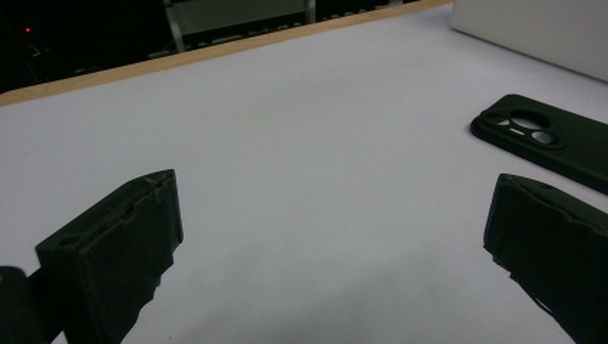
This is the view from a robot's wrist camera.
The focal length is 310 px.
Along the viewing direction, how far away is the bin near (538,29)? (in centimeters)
34
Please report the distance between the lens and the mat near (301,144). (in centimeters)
25
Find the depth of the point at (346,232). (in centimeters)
19
